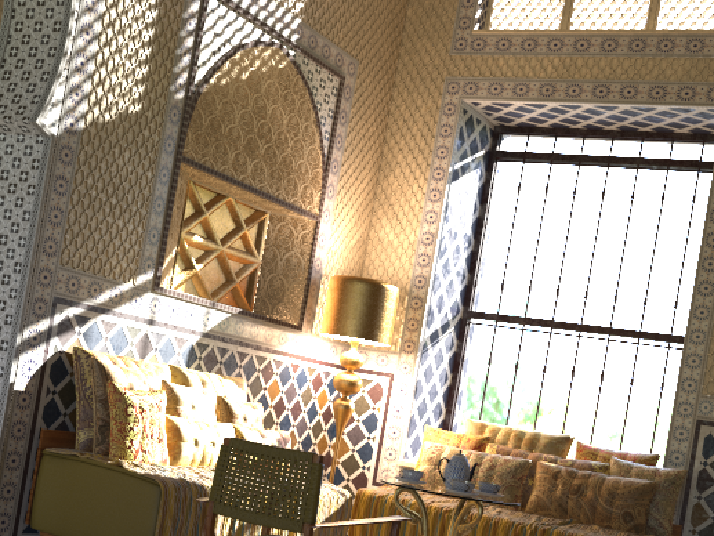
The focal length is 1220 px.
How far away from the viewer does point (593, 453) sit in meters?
11.8

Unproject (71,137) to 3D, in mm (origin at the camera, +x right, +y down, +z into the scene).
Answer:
(-2185, -985, 9548)

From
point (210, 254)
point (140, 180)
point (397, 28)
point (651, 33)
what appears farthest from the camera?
point (397, 28)

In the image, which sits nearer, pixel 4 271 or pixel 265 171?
pixel 4 271

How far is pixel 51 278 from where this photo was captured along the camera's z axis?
946 centimetres

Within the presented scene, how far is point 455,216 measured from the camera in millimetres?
13610

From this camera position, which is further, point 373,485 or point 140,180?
point 373,485

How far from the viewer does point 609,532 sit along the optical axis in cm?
1084

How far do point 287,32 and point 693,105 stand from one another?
4018mm

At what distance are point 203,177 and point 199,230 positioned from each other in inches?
21.8

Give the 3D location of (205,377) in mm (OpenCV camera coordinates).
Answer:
(-1359, 982, 10911)

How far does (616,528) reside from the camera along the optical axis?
11.0 meters

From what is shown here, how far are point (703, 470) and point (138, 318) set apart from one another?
5.47 metres

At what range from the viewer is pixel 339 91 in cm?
1290

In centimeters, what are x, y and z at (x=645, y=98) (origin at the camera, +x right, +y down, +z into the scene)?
(288, -167, 1247)

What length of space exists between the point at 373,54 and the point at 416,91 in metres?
0.66

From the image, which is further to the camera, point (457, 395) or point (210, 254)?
point (457, 395)

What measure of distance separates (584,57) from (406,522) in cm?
514

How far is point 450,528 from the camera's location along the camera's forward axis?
930cm

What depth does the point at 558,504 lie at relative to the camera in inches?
443

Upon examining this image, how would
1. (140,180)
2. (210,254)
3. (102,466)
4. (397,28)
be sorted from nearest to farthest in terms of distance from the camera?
(102,466) < (140,180) < (210,254) < (397,28)

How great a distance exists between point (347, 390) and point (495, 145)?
3593 millimetres

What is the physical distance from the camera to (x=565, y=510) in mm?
11228
